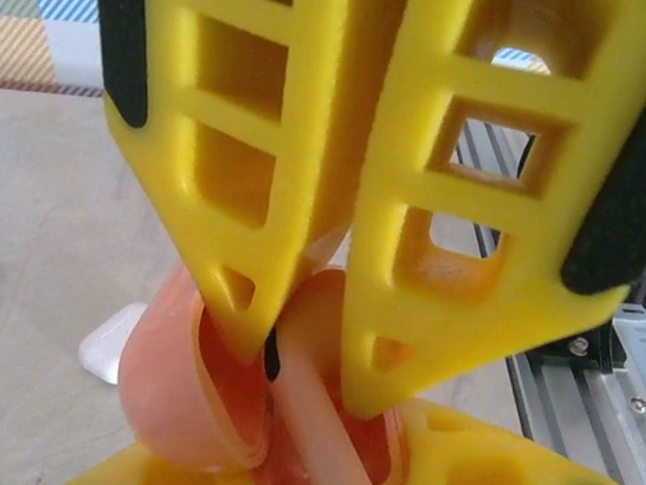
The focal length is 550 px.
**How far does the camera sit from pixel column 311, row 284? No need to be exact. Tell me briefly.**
I'd say 68 mm.

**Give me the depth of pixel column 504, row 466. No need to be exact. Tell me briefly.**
The camera is 68 mm from pixel column 504, row 466.

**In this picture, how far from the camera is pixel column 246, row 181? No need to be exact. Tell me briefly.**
I'd estimate 66 mm.

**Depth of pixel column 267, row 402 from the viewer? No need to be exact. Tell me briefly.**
Its depth is about 72 mm.

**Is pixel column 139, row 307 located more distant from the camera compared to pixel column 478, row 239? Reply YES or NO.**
NO.

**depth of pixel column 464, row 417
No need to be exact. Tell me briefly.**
79 mm.

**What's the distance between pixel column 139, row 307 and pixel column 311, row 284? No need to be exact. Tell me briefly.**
The distance is about 340 mm.

